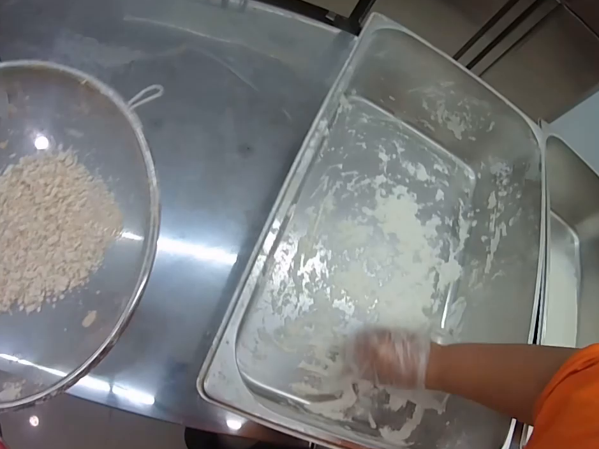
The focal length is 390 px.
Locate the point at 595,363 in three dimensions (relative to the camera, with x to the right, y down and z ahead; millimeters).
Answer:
(234, 96, 228)

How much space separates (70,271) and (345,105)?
48.0 centimetres

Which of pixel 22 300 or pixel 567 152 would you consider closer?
pixel 22 300

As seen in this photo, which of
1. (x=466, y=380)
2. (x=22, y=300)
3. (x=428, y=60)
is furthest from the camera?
(x=428, y=60)

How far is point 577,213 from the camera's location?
2.135ft

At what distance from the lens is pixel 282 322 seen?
448 mm

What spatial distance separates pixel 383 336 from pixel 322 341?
0.285 feet

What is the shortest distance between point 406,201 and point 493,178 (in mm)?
165

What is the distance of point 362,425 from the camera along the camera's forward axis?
430 mm

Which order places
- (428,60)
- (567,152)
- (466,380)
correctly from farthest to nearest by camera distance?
(567,152)
(428,60)
(466,380)

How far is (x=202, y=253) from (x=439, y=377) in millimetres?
297

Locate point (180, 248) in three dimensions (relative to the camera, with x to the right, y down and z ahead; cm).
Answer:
(-13.8, 2.6, 44.5)

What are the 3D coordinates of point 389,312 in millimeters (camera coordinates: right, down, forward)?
(117, 113, 492)

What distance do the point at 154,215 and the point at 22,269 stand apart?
113 millimetres

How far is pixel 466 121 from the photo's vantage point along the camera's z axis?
1.894 ft

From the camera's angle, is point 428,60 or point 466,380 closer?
point 466,380

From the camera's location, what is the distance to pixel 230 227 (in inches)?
18.65

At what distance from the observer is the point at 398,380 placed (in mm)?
376

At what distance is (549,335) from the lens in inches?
25.30

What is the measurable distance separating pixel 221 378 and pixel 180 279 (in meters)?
0.204

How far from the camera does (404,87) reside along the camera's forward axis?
22.85 inches

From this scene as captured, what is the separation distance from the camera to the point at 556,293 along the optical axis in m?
0.668

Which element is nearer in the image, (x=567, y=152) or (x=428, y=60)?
(x=428, y=60)
